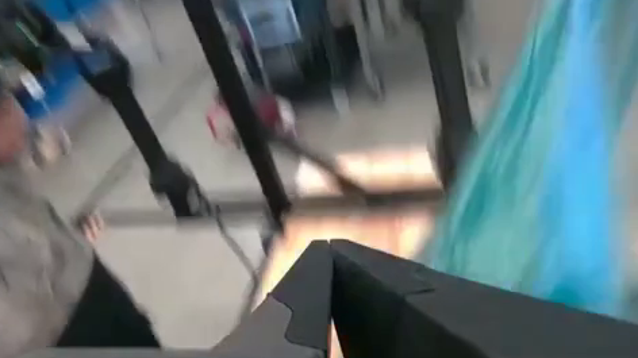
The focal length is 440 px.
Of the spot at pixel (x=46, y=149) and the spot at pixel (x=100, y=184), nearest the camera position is the spot at pixel (x=100, y=184).
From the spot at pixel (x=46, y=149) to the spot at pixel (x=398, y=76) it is two hundred eighty-seven centimetres.
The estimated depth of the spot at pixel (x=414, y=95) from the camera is two hundred sixty-six centimetres.
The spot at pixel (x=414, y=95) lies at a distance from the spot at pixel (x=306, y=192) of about one hundred eighty-six centimetres.
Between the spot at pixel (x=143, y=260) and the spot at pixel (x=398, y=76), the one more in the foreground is the spot at pixel (x=143, y=260).
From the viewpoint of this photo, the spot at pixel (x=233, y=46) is two hundred seventy-seven centimetres away.
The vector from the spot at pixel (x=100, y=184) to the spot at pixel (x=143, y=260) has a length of one hundred two centimetres.
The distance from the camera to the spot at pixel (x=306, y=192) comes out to ninety-eight centimetres.
